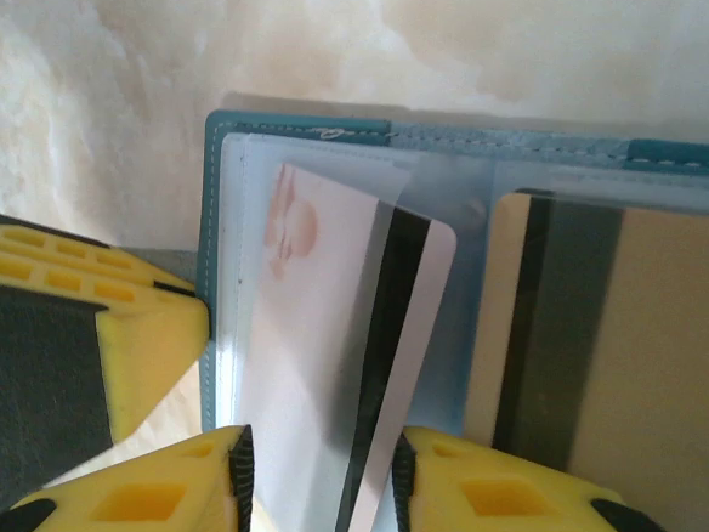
- How far off is the whitish card @ (333, 337) from the hand's fingertips?
- The whitish card @ (333, 337) is located 22 mm from the end effector's fingertips.
